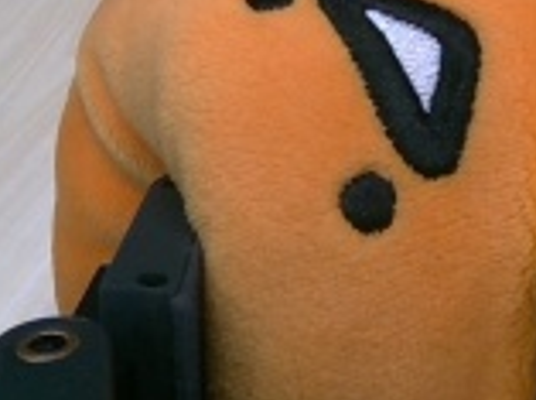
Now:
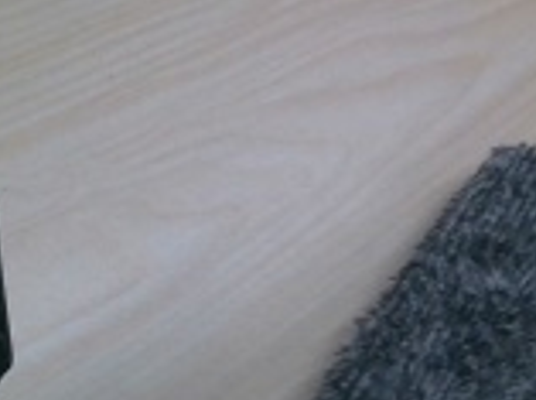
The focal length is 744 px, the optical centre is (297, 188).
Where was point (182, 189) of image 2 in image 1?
out of view
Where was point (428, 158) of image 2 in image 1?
out of view
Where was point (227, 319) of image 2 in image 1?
out of view
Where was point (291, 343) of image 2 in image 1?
out of view
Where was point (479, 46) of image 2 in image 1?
out of view
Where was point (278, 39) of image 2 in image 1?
out of view
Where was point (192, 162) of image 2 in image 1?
out of view
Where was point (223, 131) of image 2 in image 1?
out of view
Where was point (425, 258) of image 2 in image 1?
out of view
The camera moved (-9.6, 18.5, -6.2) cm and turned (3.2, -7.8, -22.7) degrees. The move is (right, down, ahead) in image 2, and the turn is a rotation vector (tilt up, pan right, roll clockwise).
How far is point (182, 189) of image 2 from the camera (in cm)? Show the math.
Same point in image 1: out of view, so can't triangulate
Depth ≈ 20.5 cm
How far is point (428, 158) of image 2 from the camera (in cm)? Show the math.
Same point in image 1: out of view, so can't triangulate
Depth ≈ 21.7 cm
